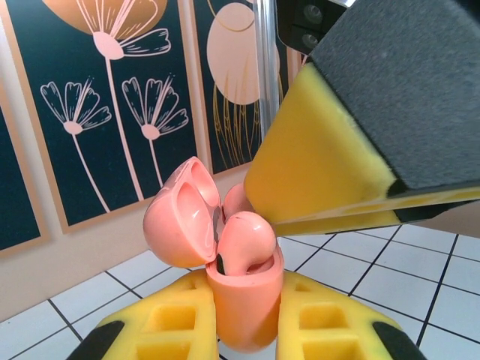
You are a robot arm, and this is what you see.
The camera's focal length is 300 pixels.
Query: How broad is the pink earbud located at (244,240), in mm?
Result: Approximately 15 millimeters
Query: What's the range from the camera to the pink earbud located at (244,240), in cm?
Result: Approximately 7.4 centimeters
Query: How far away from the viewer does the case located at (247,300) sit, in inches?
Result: Approximately 2.8 inches
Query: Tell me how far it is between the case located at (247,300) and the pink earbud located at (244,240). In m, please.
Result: Approximately 0.014 meters
